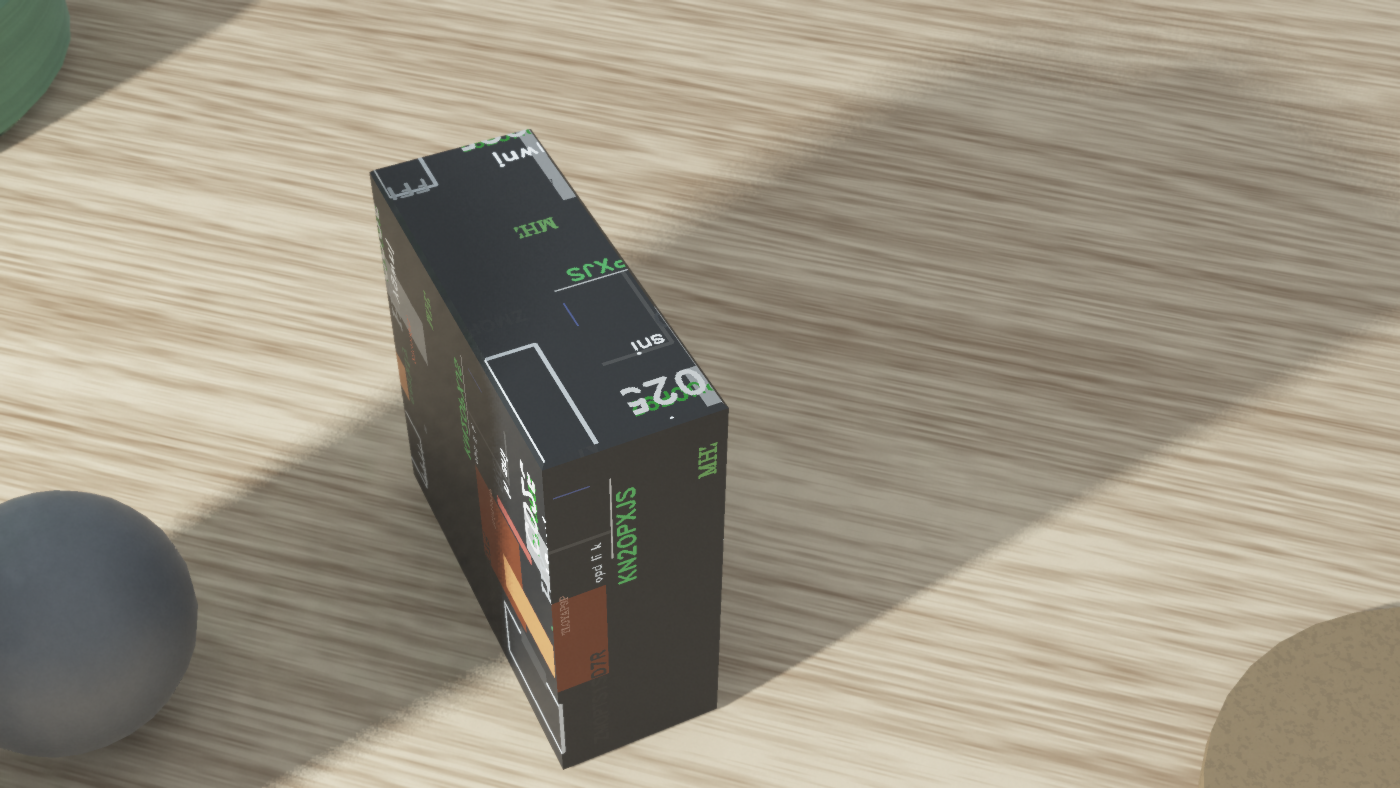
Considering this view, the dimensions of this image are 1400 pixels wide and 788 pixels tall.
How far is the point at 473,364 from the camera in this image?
250 mm

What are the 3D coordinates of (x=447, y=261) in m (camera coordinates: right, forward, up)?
(-0.039, 0.261, 0.020)

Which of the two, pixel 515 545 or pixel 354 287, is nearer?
pixel 515 545

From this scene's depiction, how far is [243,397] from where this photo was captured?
1.130ft

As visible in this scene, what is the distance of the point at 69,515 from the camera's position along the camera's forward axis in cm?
26.6

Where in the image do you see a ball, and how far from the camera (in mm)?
(87, 622), 258 mm

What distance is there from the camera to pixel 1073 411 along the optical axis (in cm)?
34.5

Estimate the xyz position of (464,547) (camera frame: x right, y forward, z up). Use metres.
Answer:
(-0.042, 0.303, -0.027)

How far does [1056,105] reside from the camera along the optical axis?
0.423 m

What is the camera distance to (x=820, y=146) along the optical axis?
0.409m

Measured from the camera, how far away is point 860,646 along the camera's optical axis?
11.89 inches

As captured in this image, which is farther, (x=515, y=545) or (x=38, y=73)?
(x=38, y=73)

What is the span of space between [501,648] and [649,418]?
3.16 inches

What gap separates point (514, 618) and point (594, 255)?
0.063 metres

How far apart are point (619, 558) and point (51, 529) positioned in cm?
8.9

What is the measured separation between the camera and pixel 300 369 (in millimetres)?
351

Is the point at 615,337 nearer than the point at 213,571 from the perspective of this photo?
Yes

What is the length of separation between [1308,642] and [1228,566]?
23 millimetres
